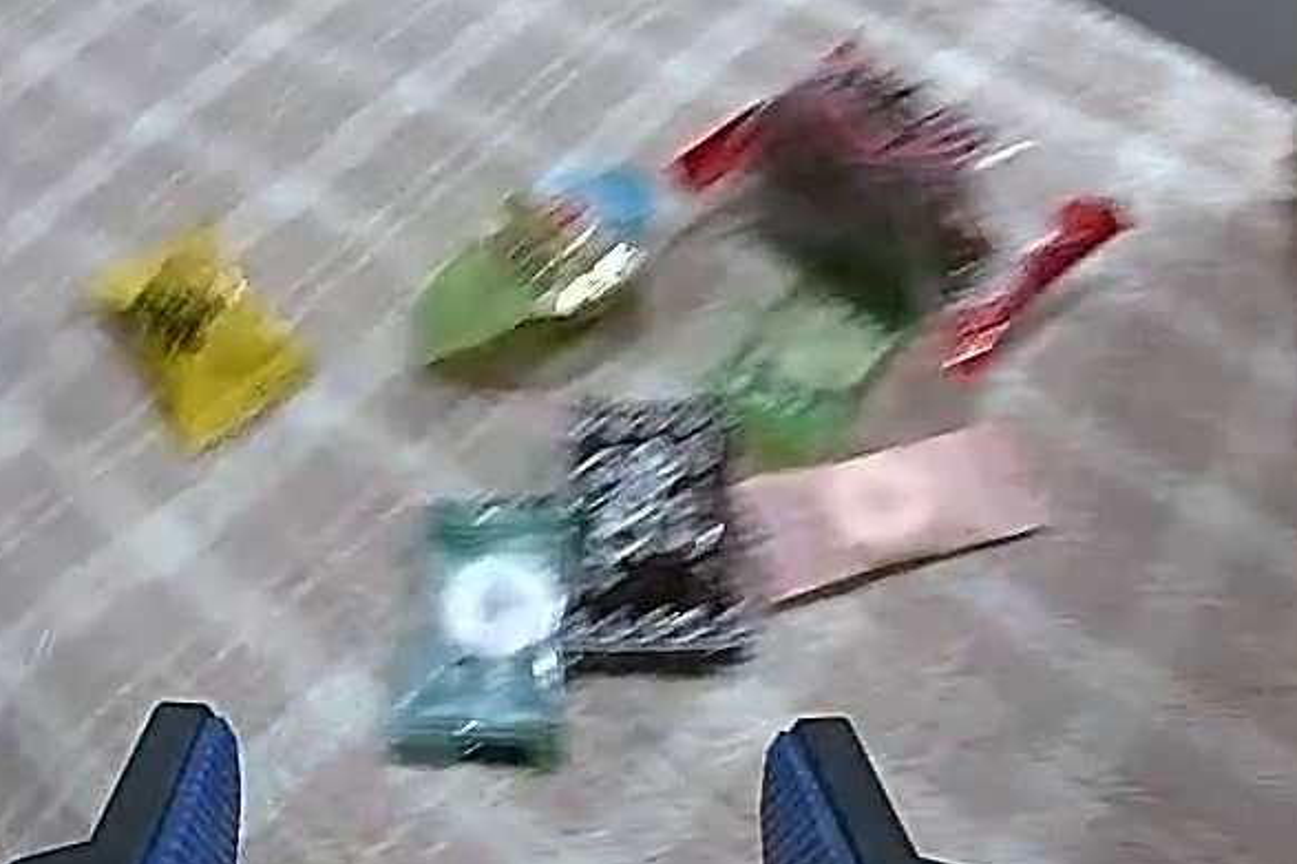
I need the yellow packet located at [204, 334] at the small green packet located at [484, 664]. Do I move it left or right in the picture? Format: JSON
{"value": "right"}
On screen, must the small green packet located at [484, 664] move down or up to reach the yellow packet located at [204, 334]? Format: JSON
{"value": "up"}
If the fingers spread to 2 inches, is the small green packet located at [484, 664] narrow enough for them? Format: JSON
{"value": true}
